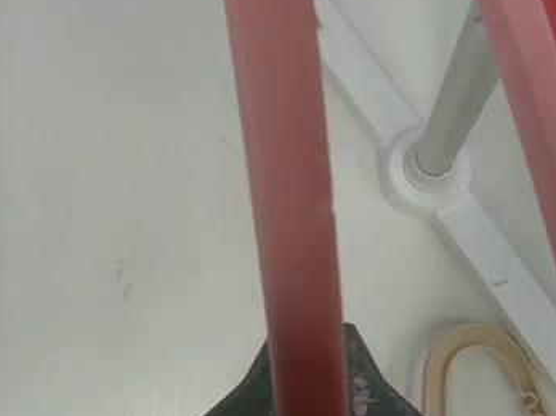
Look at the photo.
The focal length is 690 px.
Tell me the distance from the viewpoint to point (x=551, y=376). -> Approximately 425 millimeters
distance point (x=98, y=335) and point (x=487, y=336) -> Approximately 254 millimeters
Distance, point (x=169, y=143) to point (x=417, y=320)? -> Approximately 208 millimeters
